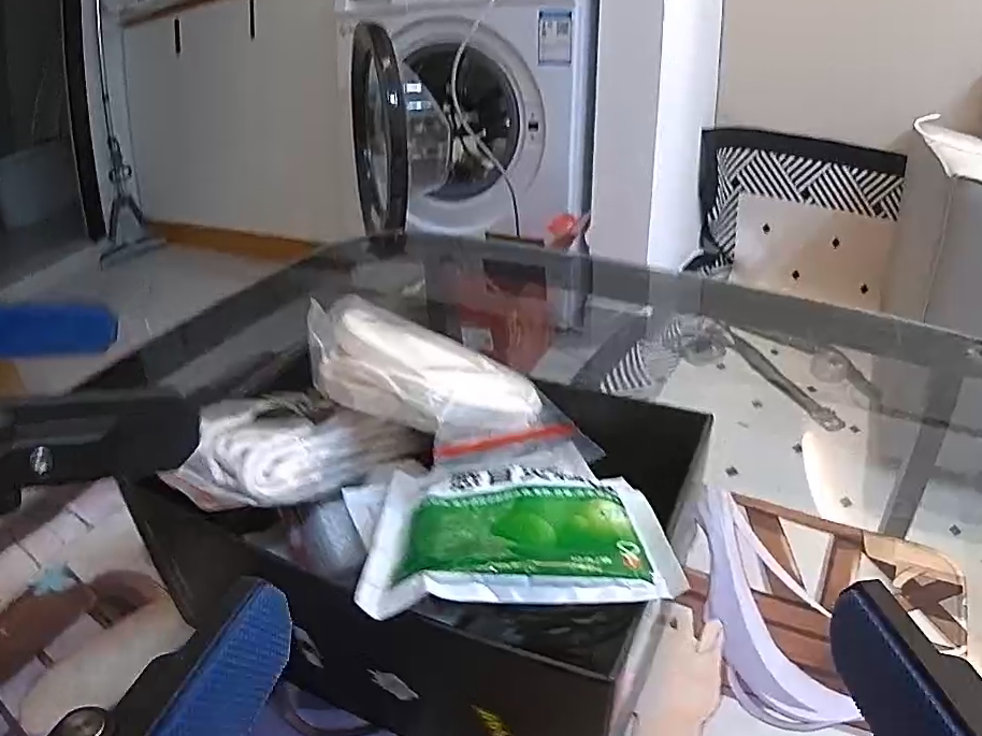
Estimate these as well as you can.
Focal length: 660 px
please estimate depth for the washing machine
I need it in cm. Roughly 111.7 cm from the viewpoint.
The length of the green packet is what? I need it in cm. It measures roughly 7.9 cm.
